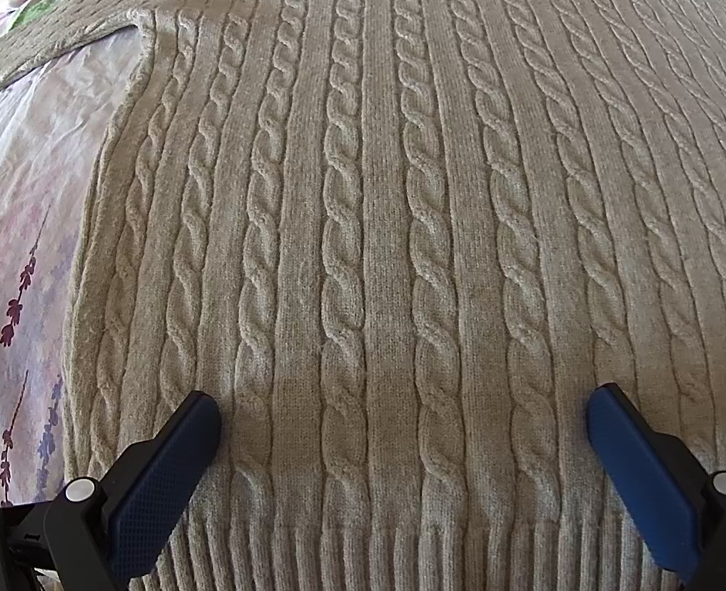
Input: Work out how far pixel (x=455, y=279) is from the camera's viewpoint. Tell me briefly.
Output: Maybe 12.1 centimetres.
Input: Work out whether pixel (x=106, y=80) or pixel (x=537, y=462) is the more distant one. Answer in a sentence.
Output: That would be pixel (x=106, y=80).
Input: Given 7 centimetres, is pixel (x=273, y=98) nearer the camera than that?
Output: No
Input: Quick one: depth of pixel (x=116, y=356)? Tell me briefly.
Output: Approximately 11.8 centimetres.
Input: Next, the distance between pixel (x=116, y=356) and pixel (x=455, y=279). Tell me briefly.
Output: Somewhere around 10.3 centimetres.
